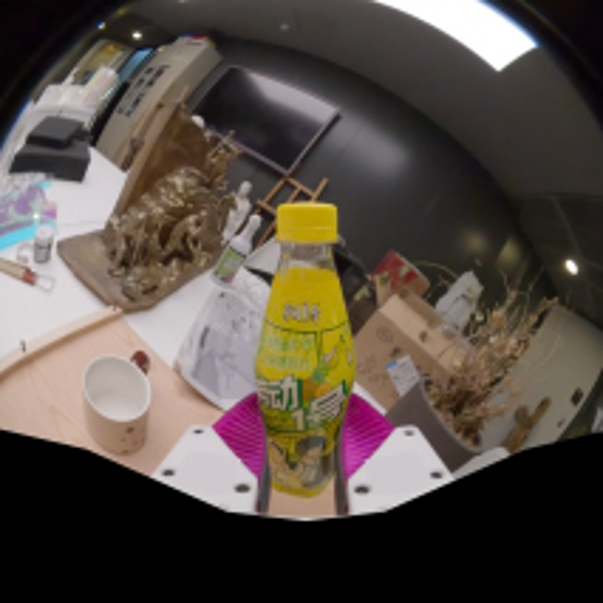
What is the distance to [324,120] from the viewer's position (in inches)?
75.29

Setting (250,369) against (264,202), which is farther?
(264,202)

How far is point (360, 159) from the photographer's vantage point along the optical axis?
208.1 cm

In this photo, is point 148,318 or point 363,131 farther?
point 363,131

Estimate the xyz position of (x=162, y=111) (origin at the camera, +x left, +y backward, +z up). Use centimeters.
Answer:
(30.7, -34.4, 41.1)

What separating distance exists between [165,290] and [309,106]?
2.391 m

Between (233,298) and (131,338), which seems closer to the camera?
(131,338)

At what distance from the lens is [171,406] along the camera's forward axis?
12.18 inches

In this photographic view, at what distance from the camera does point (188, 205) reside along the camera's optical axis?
510 millimetres

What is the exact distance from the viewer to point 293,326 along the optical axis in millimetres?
104

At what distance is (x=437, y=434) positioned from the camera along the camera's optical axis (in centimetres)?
31.9

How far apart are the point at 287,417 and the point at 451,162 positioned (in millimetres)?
2847

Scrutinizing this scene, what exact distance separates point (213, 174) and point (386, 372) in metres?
0.747

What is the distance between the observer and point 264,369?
0.111 m

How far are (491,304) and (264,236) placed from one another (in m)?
2.879

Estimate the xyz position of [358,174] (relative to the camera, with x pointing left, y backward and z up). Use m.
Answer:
(-0.544, -2.126, 1.230)

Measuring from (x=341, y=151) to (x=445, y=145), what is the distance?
1174mm

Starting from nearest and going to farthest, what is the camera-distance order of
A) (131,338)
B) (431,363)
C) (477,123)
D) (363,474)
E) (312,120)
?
(363,474), (131,338), (431,363), (477,123), (312,120)

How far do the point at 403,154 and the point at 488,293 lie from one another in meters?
1.958

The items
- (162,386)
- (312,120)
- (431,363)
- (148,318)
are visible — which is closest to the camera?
(162,386)

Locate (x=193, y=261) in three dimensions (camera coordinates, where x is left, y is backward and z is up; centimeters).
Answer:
(28.7, -61.1, 10.4)

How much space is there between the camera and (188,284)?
616 millimetres

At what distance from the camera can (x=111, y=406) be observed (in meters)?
0.221
